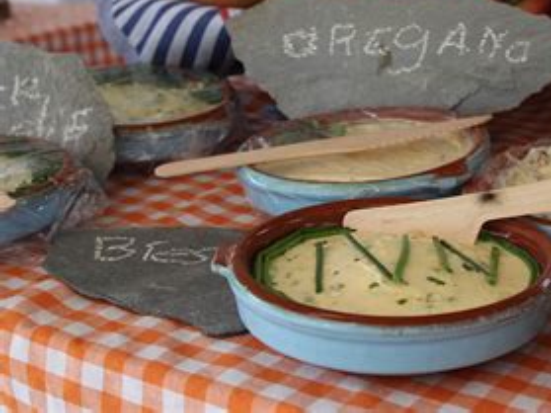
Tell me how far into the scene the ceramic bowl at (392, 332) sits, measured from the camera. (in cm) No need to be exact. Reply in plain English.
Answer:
I'd estimate 67 cm.
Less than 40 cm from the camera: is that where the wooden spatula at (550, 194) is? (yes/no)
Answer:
no
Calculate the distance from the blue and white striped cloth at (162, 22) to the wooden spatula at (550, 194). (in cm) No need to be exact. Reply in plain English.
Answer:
They're about 37 cm apart.
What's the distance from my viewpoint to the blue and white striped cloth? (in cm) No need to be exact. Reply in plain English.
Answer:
103 cm or so.
